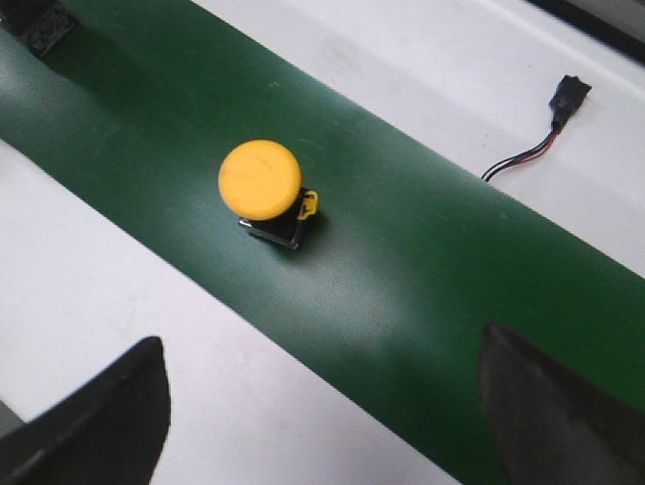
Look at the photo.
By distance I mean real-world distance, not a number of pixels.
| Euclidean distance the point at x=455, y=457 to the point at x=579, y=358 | 3.3 inches |
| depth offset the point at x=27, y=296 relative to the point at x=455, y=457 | 3.8 inches |
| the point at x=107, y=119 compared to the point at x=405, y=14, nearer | the point at x=107, y=119 |
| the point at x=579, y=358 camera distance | 10.8 inches |
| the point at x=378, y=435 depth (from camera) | 13.2 inches |
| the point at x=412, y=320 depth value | 11.1 inches |
